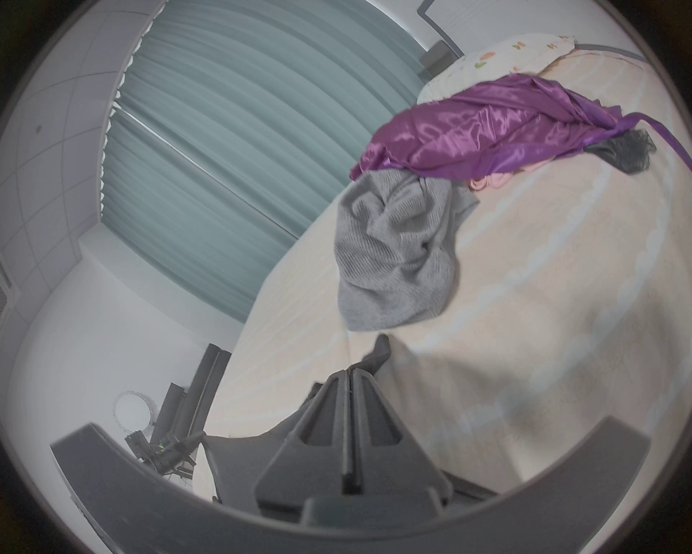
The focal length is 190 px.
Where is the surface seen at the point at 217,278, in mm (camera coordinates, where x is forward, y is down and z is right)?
(1968, 15, -1536)

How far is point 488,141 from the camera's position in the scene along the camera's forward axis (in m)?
0.159

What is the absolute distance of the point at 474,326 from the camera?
0.431 ft

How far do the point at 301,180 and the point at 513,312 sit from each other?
1.498 m

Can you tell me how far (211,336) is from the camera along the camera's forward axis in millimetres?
1994

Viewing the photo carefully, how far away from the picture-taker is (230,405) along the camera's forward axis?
0.489 metres

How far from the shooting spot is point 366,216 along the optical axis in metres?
0.191

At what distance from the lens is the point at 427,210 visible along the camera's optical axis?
184 mm

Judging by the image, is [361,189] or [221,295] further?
[221,295]

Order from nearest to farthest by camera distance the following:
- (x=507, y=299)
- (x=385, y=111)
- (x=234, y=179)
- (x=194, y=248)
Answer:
(x=507, y=299), (x=385, y=111), (x=234, y=179), (x=194, y=248)

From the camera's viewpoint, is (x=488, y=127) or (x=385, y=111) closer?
(x=488, y=127)

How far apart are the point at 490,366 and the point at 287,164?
5.072 ft

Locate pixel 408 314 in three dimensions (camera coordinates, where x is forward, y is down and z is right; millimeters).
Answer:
(156, 32, 55)

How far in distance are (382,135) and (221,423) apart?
0.894 metres

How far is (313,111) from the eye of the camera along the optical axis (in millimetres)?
1005

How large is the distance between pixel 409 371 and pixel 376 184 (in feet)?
0.636

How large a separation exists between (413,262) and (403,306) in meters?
0.044

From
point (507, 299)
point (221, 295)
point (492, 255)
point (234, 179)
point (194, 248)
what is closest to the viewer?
point (507, 299)

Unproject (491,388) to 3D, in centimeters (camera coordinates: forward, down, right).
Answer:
(9.6, 7.6, 10.0)

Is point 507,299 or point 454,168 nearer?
point 507,299

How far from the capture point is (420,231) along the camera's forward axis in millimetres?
177

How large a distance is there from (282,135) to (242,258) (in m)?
1.236

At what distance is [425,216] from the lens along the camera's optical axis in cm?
18.2
